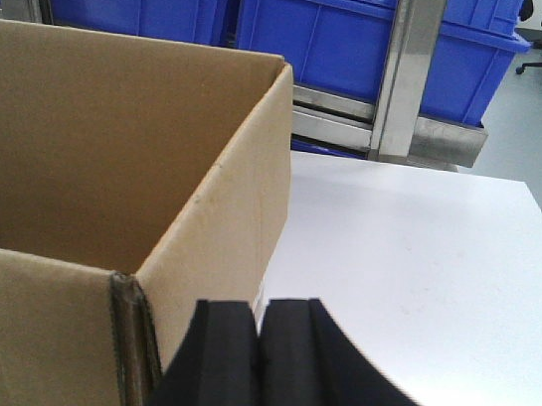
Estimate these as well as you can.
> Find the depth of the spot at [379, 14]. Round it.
The camera is separated from the spot at [379, 14] by 78 cm.
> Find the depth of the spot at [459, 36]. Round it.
The camera is separated from the spot at [459, 36] by 79 cm.
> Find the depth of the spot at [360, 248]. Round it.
The camera is separated from the spot at [360, 248] by 62 cm.
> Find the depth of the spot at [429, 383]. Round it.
The camera is separated from the spot at [429, 383] by 45 cm.
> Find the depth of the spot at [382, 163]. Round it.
The camera is separated from the spot at [382, 163] by 83 cm.
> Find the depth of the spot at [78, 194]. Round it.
The camera is separated from the spot at [78, 194] by 47 cm.
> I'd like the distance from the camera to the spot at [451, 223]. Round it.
The spot at [451, 223] has a depth from the camera of 69 cm.
